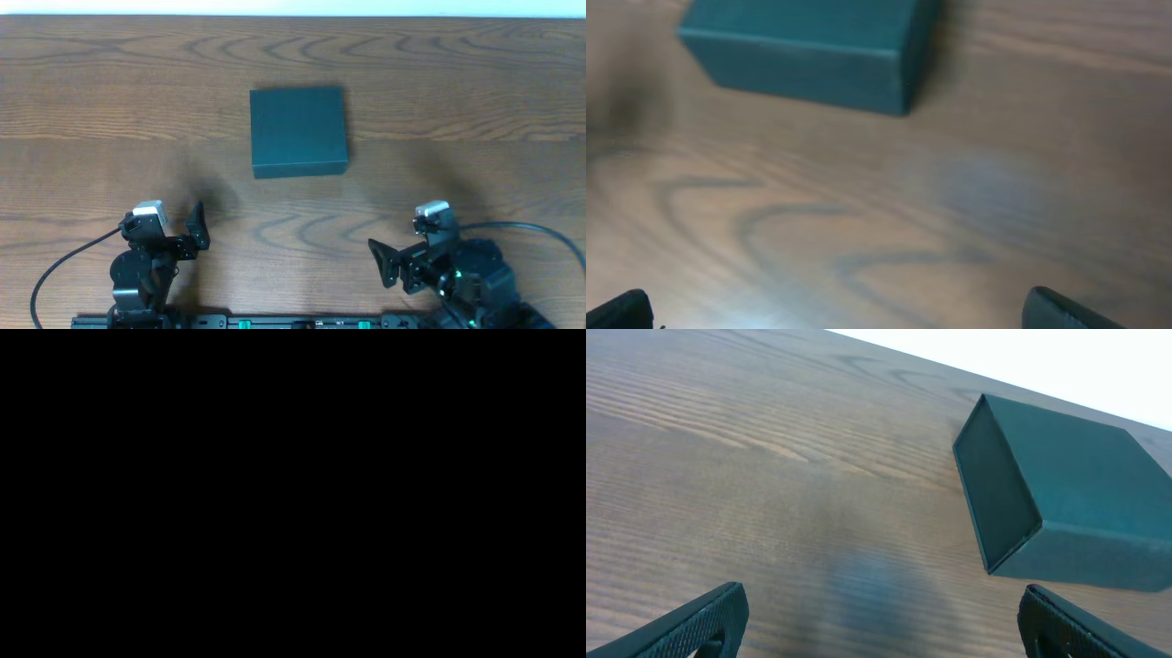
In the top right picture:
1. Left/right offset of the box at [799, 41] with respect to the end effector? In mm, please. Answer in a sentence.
Lining my fingers up with the box at [799, 41] takes a sideways move of 25 millimeters left.
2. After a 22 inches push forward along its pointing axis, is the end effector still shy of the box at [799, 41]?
Nope
